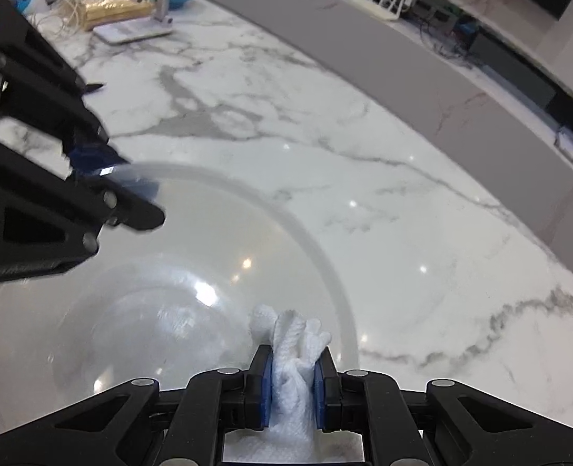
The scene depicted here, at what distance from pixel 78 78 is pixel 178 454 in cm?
15.6

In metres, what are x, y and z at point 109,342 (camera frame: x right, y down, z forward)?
(-0.091, 0.055, 0.182)

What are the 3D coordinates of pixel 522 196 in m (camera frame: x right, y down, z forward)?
(0.823, -0.140, 1.200)

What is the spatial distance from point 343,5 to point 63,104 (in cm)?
149.5

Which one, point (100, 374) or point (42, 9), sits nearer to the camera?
point (100, 374)

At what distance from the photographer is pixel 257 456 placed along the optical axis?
0.301ft

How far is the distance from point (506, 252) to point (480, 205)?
2.87 inches

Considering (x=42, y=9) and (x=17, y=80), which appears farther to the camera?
(x=42, y=9)

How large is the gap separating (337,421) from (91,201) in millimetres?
108

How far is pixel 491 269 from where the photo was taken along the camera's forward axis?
1.215ft

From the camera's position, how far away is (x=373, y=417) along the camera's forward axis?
72mm

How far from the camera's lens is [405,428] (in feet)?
0.218

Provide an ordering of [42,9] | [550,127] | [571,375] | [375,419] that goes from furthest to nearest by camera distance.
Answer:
[550,127] → [42,9] → [571,375] → [375,419]

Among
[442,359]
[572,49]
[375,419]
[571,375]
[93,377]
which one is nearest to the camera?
[375,419]

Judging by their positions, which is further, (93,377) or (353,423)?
(93,377)

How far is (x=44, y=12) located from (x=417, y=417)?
734mm

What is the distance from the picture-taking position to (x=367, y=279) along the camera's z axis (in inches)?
12.05

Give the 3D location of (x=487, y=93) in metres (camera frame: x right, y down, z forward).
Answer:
(0.673, -0.483, 1.153)

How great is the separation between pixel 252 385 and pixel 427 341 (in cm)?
22.4

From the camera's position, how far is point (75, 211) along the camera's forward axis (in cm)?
12.1

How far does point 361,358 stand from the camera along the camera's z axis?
25.7cm

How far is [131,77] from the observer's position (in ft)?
1.290

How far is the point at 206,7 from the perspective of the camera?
1.990 ft
